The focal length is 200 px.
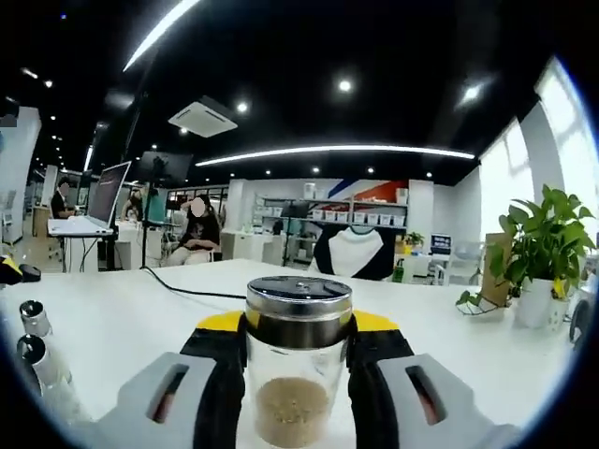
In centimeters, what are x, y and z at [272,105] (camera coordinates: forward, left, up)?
(282.3, 40.7, 197.2)

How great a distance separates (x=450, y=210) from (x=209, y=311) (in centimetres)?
533.3

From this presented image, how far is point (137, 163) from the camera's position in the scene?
3935 mm

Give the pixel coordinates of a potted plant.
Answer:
(543, 248)

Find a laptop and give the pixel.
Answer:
[101,201]

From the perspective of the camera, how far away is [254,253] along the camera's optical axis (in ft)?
11.09

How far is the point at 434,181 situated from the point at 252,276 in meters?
5.21

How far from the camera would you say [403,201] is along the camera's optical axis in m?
4.29

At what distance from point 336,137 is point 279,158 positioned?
6.260 feet

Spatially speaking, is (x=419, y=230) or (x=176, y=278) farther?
(x=419, y=230)

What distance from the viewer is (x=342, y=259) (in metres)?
1.00

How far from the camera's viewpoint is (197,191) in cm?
528.7

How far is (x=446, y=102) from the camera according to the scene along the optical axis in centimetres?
184.5

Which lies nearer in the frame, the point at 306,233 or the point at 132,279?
the point at 132,279

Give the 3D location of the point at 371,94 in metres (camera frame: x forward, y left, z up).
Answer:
(2.281, -1.069, 1.888)

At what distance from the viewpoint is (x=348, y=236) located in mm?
1057

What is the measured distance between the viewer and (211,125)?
2.79m

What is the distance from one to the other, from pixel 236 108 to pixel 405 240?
137.17 inches

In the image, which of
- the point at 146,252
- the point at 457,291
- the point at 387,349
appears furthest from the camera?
the point at 146,252
